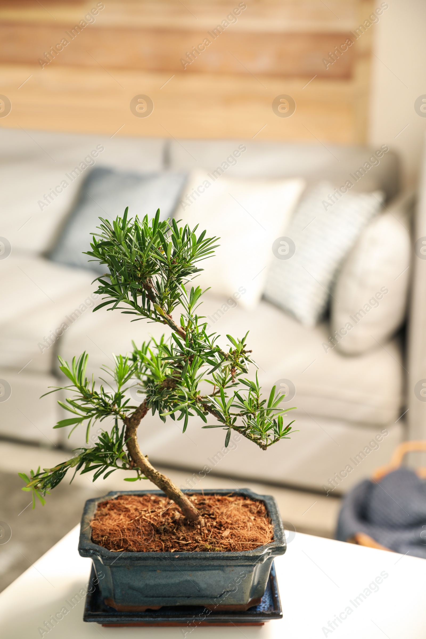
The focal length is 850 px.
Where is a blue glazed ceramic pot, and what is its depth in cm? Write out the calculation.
Pixel: (182, 567)
Edges: (96, 569), (283, 551)
Apparent size = sqrt((283 - 96)^2 + (569 - 551)^2) = 188 px
Real size: about 21.1 cm
Distance = focal length * real size / apparent size = 850 * 21.1 / 188 = 95.4 cm
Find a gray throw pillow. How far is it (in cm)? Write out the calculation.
Pixel: (110, 205)
Edges: (48, 256), (181, 173)
Apparent size = sqrt((181 - 48)^2 + (256 - 173)^2) = 157 px
Real size: about 40.8 cm
Distance = focal length * real size / apparent size = 850 * 40.8 / 157 = 220.9 cm
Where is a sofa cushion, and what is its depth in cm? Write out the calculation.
Pixel: (271, 356)
Edges: (79, 320), (401, 386)
Apparent size = sqrt((401 - 79)^2 + (386 - 320)^2) = 329 px
Real size: about 69.4 cm
Distance = focal length * real size / apparent size = 850 * 69.4 / 329 = 179.3 cm
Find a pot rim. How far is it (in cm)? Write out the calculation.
Pixel: (182, 555)
Edges: (80, 536), (283, 530)
Apparent size = sqrt((283 - 80)^2 + (536 - 530)^2) = 203 px
Real size: about 22.4 cm
Distance = focal length * real size / apparent size = 850 * 22.4 / 203 = 93.8 cm
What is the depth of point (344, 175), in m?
2.14
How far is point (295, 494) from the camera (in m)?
1.85
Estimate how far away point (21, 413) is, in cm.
199.1
